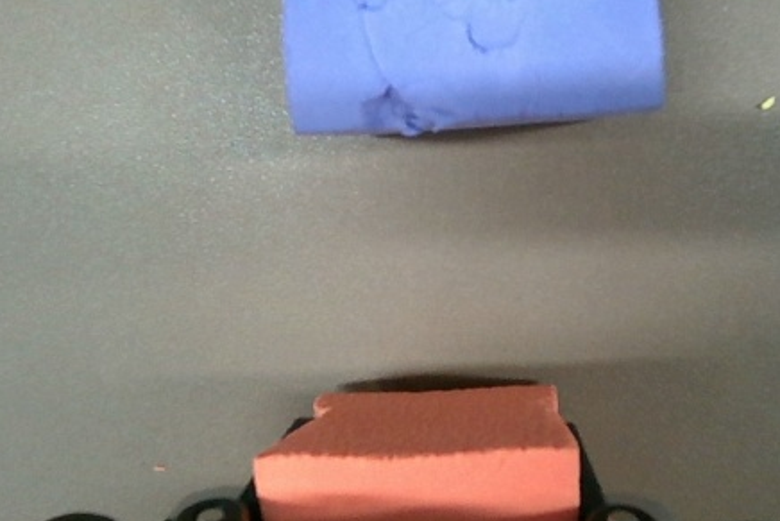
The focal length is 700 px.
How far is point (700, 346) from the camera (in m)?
0.17
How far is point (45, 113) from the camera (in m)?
0.17
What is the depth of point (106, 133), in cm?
17.5
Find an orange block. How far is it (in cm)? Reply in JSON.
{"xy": [419, 509], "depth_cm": 12.1}
